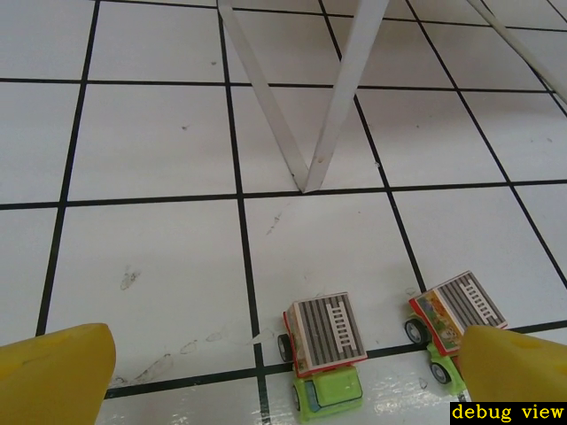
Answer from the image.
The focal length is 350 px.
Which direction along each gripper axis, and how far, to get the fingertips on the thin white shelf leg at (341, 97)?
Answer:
right 1.0in / up 2.0in / forward 3.8in
